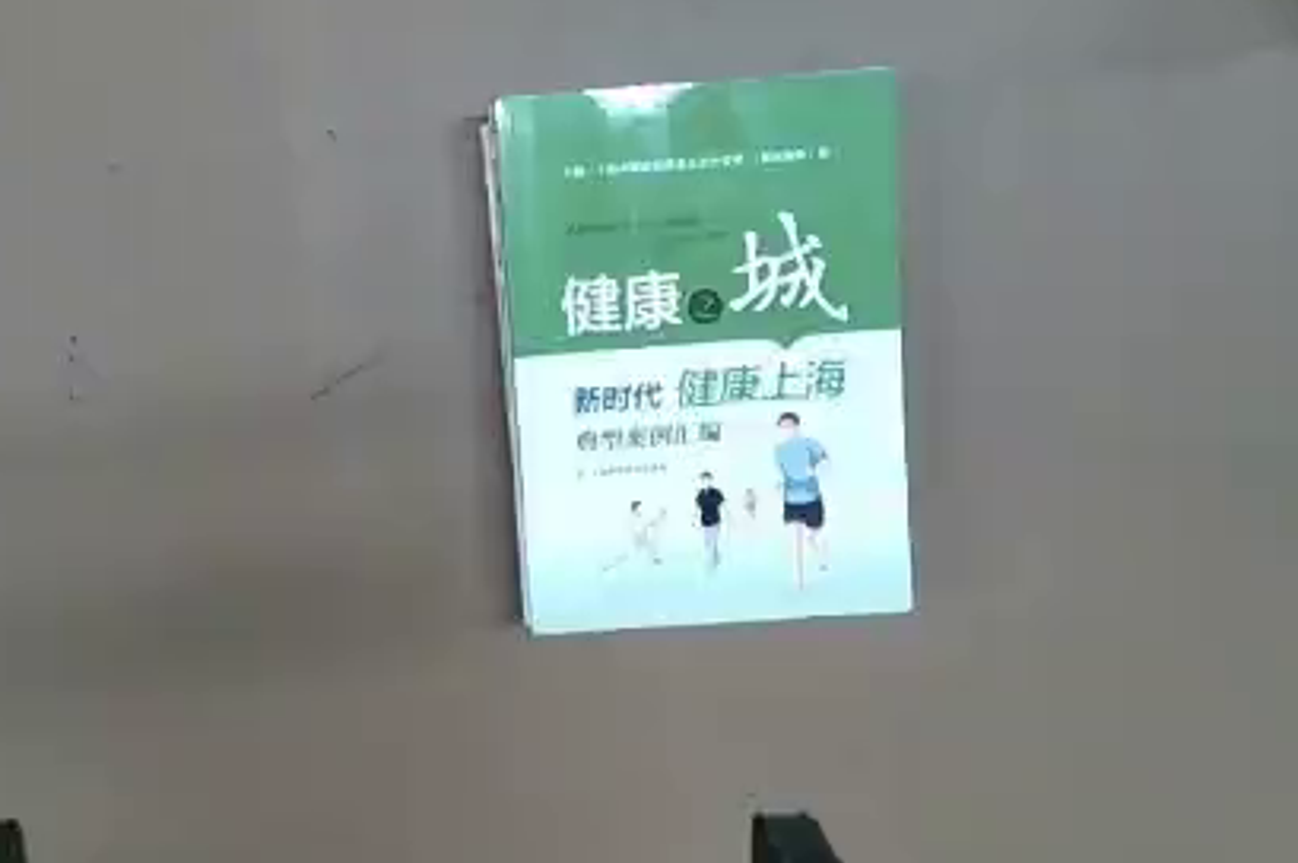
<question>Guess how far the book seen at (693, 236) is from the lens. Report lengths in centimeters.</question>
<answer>53.5 cm</answer>
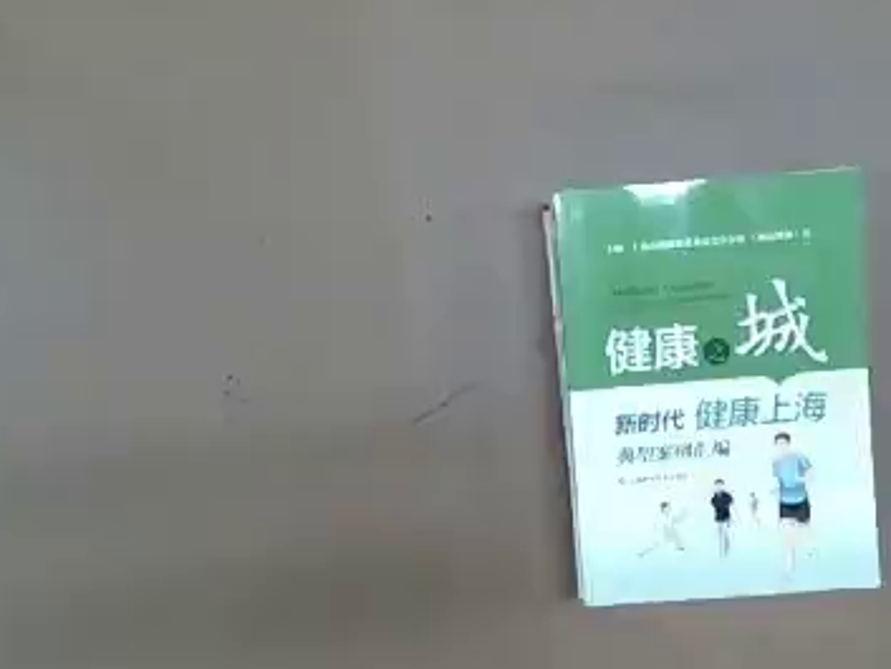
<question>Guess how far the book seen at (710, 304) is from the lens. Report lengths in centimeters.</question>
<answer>55.4 cm</answer>
